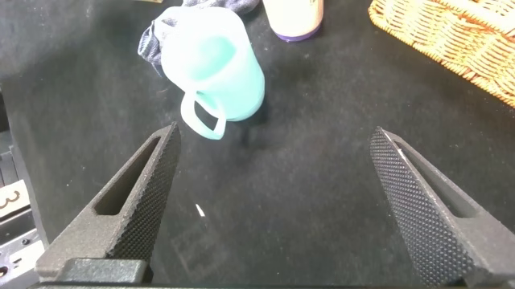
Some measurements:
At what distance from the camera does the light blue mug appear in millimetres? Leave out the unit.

243

